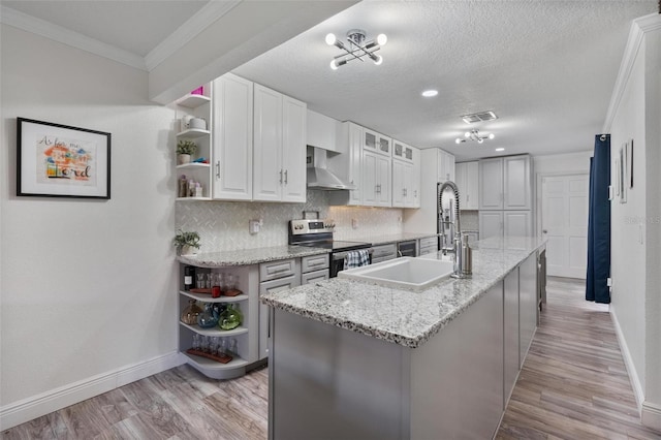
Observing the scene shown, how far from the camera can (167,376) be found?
2443 mm

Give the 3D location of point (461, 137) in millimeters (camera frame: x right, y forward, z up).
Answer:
(1955, 4820, 1229)

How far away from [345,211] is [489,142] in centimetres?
258

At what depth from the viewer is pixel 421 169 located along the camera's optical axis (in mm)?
5805

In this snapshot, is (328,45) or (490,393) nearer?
(490,393)

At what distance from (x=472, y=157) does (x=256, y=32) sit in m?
5.75

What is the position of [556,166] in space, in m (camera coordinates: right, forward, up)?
(4.22, 6.02, 0.99)

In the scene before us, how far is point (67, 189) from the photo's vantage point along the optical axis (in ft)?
6.75

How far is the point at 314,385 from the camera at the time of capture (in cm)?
118

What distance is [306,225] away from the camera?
374 cm

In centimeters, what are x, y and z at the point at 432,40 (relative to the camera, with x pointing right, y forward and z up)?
(68, 215, 120)

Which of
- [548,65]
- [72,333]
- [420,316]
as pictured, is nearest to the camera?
[420,316]

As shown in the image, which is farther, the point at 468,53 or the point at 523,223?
the point at 523,223

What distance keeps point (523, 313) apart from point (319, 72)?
8.09 ft

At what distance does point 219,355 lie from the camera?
2473 mm

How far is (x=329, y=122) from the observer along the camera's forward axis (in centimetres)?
389

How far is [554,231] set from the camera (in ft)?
19.9

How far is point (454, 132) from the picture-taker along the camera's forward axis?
4566mm

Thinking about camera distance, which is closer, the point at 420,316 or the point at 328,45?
the point at 420,316

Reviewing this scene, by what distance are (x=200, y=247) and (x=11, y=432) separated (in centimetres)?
150

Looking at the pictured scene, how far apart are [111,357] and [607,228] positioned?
5062 mm

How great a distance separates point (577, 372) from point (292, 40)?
127 inches

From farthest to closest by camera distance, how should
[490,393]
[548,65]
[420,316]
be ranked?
[548,65]
[490,393]
[420,316]
